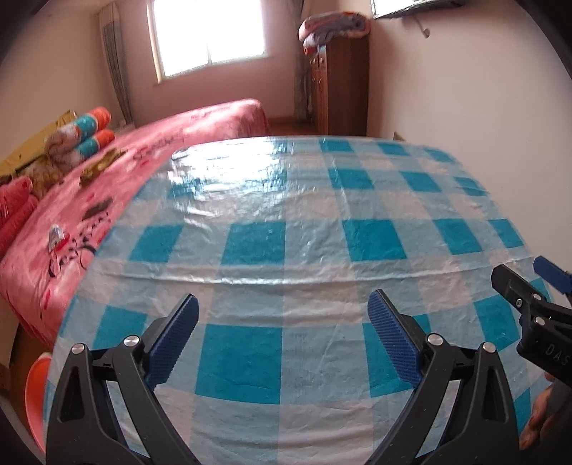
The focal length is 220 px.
The wooden cabinet located at (340,82) lies at roughly 1.220 m from the camera.
From the viewpoint of this photo, the blue-and-white checked plastic cloth located at (286,200) is 0.251 m away.
The point at (307,409) is at a depth of 0.102 m.
Of the point at (304,58) and the pink bed located at (161,142), the shallower in depth is the pink bed located at (161,142).
In the real scene, the pink bed located at (161,142) and the point at (224,187) are separated by 0.853 m, point to point.
The depth of the point at (193,278) is 0.179 m.
The scene depth at the point at (257,217) is 0.232 m.
distance from the wooden cabinet located at (340,82) to the point at (307,409) is roughly 1.655 m
